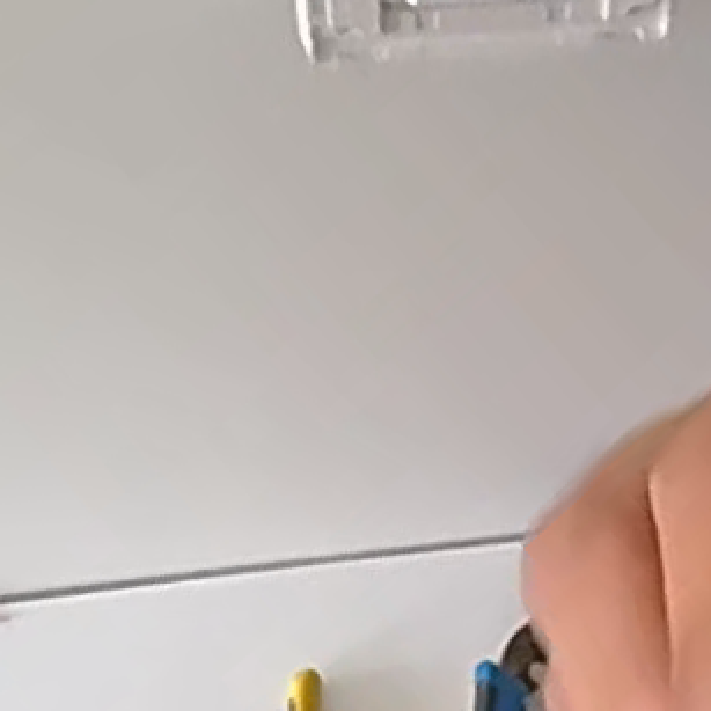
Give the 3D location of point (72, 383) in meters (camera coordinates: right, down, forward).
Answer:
(-0.128, 0.012, 0.689)

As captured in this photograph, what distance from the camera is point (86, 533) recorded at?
2.073 ft

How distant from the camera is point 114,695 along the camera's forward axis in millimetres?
587

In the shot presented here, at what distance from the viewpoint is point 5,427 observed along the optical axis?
2.217 feet

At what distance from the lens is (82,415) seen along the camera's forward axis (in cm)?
67.4

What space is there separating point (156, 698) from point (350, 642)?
78mm

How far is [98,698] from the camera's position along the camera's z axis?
58.6 cm

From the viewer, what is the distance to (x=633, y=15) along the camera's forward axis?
0.32 metres

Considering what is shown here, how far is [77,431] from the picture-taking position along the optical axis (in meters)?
0.67

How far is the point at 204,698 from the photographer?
1.920 ft

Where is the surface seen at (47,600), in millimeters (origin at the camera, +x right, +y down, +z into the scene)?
(-123, 99, 610)

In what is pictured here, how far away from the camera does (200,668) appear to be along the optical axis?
592mm

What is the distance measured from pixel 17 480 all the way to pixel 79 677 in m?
0.10

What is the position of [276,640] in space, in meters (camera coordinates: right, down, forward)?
(-0.031, 0.113, 0.594)
